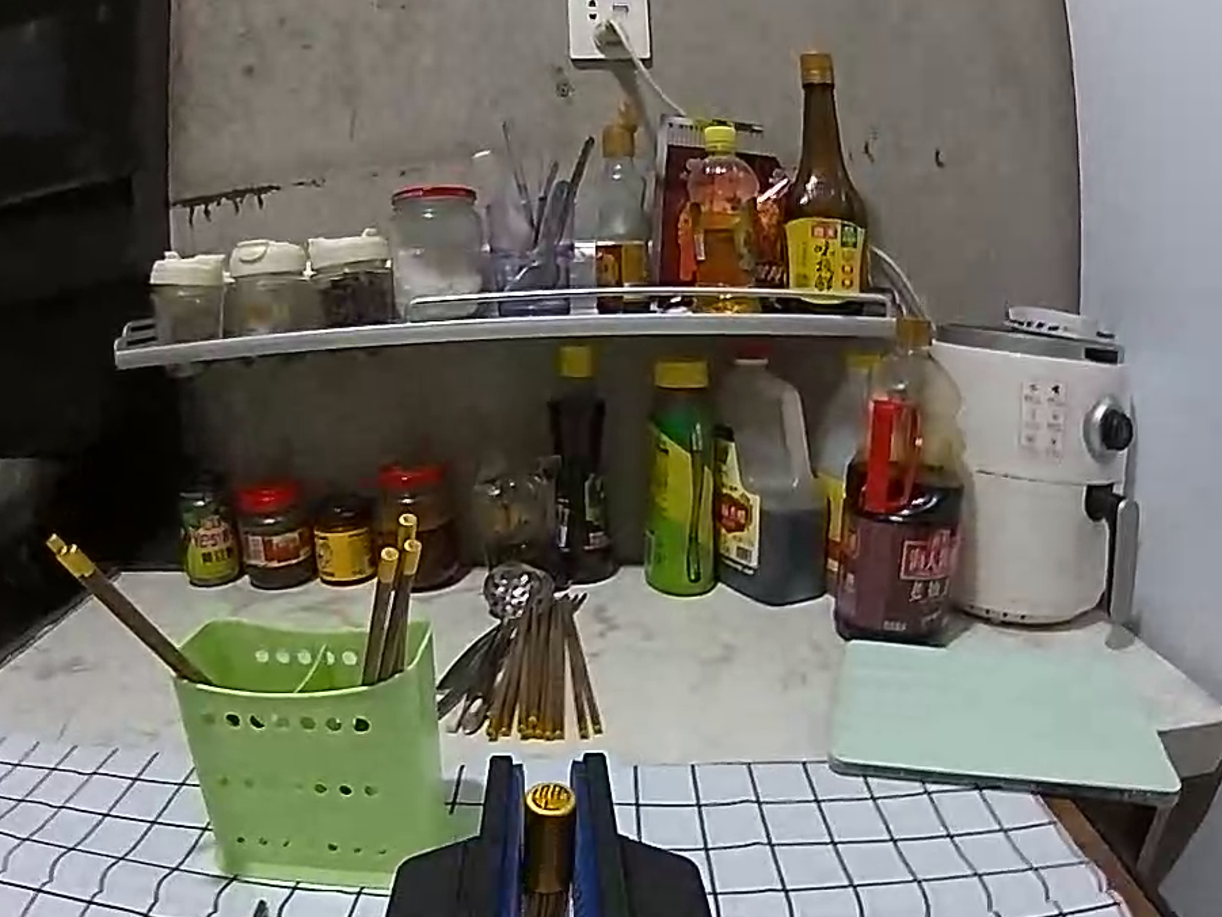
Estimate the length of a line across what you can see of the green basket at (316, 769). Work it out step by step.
True size ≈ 15.1 cm
Opposite edges: (298, 630), (336, 884)
Apparent size = sqrt((336 - 298)^2 + (884 - 630)^2) = 257 px
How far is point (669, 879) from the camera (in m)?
0.09
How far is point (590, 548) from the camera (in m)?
0.90
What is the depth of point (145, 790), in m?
0.53
